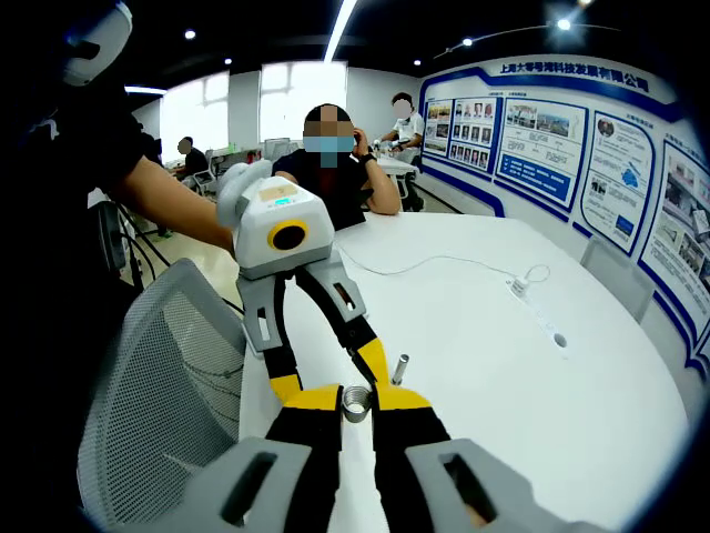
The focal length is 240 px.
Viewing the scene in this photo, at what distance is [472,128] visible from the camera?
2.529 meters

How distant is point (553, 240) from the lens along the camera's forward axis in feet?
5.593

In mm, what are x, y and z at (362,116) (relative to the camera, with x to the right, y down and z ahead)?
(64, -2988, 3687)

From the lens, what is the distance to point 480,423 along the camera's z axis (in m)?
0.235

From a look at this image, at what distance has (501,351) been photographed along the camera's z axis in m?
0.339

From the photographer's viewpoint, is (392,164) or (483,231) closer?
(483,231)

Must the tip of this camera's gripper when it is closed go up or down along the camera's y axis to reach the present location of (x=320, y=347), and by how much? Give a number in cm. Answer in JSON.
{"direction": "down", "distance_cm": 4.9}

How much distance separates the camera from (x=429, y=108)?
3396 mm

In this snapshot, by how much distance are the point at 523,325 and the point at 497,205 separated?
2.676 m

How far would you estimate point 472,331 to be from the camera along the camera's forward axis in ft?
1.244

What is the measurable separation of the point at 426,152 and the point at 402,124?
1792 millimetres

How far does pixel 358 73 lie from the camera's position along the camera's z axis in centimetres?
318.5

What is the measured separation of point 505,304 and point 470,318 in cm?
11.4

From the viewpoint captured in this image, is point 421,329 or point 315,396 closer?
point 315,396

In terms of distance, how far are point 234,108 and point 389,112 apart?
2.984 m

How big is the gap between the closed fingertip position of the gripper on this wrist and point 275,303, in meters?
0.093

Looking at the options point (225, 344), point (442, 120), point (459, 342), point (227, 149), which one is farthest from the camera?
point (227, 149)

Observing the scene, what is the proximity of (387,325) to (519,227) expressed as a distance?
0.943m

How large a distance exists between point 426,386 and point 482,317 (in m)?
0.204

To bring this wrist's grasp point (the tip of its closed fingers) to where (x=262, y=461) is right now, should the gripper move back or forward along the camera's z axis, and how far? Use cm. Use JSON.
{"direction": "back", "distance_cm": 8.1}

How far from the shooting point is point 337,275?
19.1 centimetres

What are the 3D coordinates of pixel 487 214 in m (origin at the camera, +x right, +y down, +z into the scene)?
(1.692, -0.787, 2.680)

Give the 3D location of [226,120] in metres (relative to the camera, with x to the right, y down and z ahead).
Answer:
(-2.480, -2.900, 3.175)

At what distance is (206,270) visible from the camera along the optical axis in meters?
1.884

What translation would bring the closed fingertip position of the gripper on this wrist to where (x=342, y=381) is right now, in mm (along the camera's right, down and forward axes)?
(-27, 83, 170)

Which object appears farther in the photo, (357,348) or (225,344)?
(225,344)

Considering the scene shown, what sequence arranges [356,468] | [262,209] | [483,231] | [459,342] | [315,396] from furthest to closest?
[483,231] > [459,342] > [356,468] > [262,209] > [315,396]
